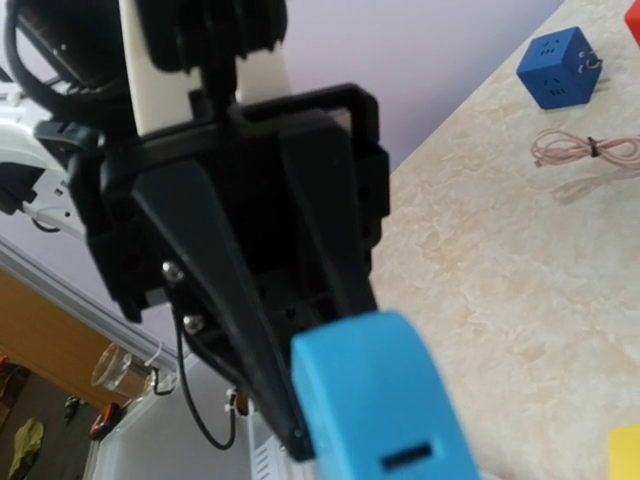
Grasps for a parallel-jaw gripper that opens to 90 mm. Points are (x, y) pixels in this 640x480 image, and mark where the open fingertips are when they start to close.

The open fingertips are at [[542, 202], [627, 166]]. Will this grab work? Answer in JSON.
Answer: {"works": false, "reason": "misses"}

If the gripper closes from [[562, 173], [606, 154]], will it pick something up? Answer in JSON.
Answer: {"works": false, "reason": "too_narrow"}

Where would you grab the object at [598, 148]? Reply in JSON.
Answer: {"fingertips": [[545, 192], [619, 139]]}

